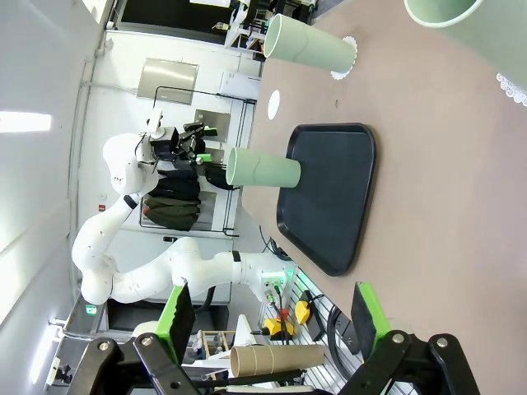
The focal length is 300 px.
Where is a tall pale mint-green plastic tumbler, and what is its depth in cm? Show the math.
Pixel: (249, 168)
Opposite edges: (227, 165), (300, 171)
Span in pixels = √((300 - 227)² + (171 - 165)²) = 73 px
Physical span ≈ 16.7 cm
Distance = focal length · physical span / span in pixels = 300 · 16.7 / 73 = 68.6 cm
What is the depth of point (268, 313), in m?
1.038
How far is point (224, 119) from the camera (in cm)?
420.7
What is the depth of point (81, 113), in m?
3.533
